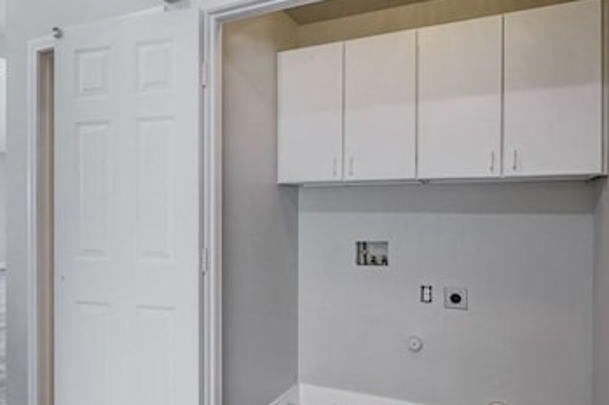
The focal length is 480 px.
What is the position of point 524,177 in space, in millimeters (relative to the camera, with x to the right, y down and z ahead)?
(1067, -121, 2416)

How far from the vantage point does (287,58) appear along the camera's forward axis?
2929 millimetres

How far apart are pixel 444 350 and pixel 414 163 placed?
1108mm

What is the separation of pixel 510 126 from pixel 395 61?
698 mm

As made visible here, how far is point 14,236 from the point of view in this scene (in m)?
2.61

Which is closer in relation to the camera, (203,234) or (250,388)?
(203,234)

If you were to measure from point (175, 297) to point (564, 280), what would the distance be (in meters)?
1.99

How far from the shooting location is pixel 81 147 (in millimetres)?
2143

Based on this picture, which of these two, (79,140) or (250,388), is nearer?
(79,140)

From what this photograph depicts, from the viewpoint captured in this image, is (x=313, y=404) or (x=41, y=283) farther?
(x=313, y=404)

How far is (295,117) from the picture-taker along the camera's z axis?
2.90 m

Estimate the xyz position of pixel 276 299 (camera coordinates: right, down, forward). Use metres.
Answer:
(-0.18, 0.59, 2.90)

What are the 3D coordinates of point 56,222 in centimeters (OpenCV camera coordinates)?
(-117, 10, 218)

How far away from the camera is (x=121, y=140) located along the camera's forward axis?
2.09m

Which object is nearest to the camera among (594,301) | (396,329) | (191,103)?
(191,103)

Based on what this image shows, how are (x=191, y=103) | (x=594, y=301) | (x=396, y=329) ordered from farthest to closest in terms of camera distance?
(x=396, y=329) > (x=594, y=301) > (x=191, y=103)

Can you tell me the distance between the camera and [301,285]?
125 inches

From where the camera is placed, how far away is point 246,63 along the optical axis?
260cm

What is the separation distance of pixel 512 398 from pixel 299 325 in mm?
1303

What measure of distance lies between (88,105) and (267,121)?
40.7 inches

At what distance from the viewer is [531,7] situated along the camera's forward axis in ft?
8.93

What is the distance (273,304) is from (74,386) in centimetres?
116

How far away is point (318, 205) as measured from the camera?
124 inches
